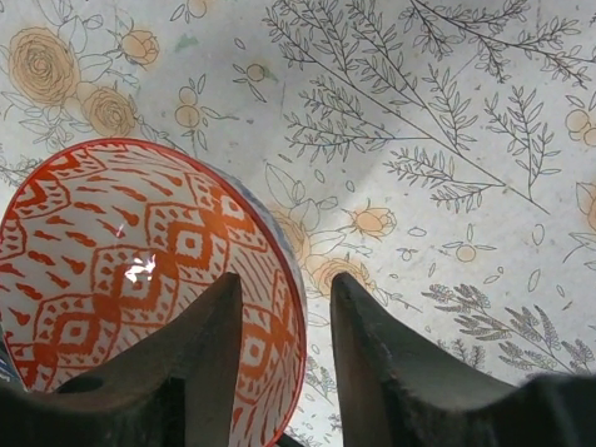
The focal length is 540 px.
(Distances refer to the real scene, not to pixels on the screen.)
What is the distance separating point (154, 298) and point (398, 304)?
0.446ft

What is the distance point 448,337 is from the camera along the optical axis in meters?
0.288

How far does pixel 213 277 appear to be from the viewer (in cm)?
19.6

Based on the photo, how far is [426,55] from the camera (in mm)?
230

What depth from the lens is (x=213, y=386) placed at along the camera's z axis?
0.095 meters

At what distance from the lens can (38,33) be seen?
0.263 metres

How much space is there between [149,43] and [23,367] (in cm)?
15.2

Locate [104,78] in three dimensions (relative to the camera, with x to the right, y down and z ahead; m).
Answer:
(-0.096, -0.072, 0.265)

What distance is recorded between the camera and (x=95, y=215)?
189 mm

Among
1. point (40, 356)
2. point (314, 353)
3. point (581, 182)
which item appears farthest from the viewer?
point (314, 353)

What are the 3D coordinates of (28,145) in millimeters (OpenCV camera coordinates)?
(-148, -43, 292)

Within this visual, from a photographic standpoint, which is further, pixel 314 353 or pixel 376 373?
pixel 314 353

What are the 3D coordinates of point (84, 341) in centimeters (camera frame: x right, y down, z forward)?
(-7.9, 4.4, 19.9)

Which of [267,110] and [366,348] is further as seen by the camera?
[267,110]

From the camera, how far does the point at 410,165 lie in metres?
0.252

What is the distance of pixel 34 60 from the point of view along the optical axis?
0.884 feet

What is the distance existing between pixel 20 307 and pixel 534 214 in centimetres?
21.8

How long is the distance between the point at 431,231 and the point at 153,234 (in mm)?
136

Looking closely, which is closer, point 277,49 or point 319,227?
point 277,49

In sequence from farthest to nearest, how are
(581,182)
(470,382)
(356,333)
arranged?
(581,182) → (356,333) → (470,382)

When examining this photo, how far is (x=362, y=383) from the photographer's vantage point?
0.276 feet

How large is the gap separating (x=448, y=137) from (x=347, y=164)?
48mm

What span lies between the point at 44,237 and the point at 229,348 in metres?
0.104
